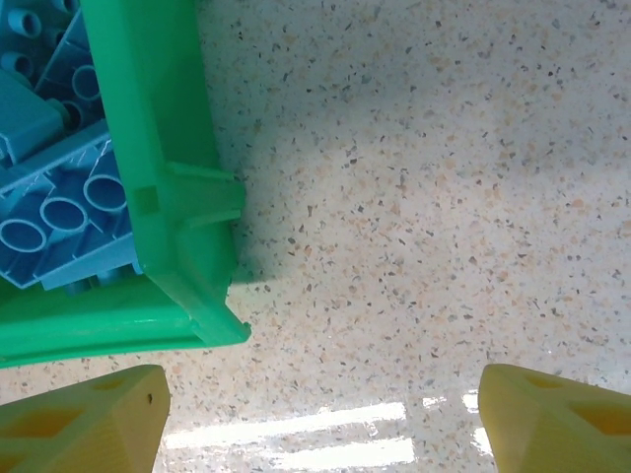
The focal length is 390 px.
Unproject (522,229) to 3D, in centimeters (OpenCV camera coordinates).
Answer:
(8.5, -0.5, 15.9)

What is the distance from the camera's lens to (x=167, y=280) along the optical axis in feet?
0.33

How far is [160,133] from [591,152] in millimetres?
160

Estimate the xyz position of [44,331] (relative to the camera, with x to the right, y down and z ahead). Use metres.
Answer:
(-0.100, 0.033, 0.140)

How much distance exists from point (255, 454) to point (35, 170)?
0.507 ft

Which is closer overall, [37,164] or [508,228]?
[37,164]

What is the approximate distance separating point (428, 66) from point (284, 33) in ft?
0.20

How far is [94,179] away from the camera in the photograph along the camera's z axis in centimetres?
11.6

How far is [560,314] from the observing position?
0.528 feet

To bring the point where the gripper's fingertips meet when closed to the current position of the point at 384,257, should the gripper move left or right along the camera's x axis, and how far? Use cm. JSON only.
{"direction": "right", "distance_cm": 2.8}

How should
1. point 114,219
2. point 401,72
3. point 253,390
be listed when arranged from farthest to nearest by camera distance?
point 253,390 → point 401,72 → point 114,219

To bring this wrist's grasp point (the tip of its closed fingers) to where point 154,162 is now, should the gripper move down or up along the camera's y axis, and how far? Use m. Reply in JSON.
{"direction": "up", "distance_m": 0.054}

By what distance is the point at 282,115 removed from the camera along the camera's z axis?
0.542 ft

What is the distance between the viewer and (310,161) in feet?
0.55

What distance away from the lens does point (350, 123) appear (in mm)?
162

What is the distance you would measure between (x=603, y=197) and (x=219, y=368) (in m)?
0.18

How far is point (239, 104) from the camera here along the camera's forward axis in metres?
0.17

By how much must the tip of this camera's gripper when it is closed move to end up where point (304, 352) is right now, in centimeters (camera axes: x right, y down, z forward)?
(-0.7, 1.7, 8.4)

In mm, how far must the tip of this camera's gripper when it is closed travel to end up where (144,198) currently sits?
62

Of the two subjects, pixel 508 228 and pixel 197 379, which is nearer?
pixel 508 228

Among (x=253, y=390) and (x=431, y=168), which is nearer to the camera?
(x=431, y=168)

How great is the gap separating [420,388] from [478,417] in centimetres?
2.9

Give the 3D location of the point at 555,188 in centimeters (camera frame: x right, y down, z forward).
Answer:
(9.7, -2.1, 15.5)

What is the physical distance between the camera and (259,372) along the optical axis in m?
0.18

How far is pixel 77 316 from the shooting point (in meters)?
0.14

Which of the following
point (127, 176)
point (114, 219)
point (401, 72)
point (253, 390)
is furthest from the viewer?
point (253, 390)

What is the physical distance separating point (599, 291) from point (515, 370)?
0.10m
